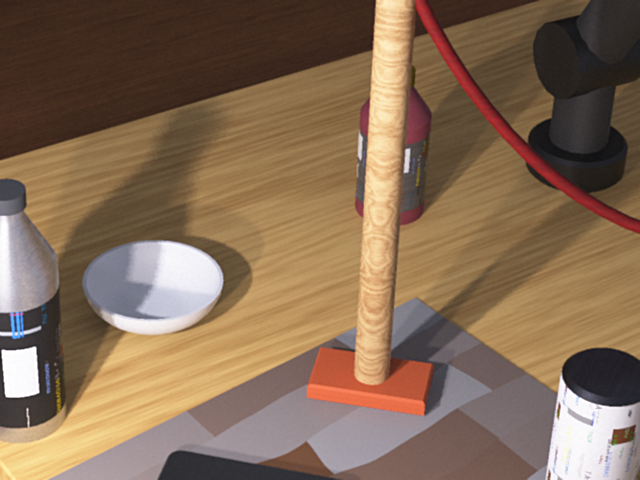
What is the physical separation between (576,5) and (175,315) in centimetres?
75.3

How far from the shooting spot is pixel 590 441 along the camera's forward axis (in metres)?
1.24

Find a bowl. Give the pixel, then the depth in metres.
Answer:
[153, 286], 1.518 metres

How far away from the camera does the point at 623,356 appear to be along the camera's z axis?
1263mm

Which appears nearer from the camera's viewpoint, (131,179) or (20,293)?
(20,293)

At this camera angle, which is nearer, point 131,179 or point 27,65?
point 131,179

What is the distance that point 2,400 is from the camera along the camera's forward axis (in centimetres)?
132.4

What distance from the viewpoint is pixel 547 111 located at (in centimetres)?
180.6

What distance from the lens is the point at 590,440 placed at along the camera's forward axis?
4.079ft

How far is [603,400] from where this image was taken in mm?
1224

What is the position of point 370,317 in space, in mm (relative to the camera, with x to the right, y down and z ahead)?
(39, 60, 1360)

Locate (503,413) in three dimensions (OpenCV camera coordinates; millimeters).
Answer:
(147, 139, 1396)

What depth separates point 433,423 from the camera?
1.38 metres

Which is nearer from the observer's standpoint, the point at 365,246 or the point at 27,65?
the point at 365,246

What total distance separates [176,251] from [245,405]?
0.622ft

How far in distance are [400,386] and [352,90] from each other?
0.51 m

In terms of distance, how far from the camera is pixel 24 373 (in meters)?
1.31

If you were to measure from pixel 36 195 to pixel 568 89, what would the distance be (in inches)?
19.97
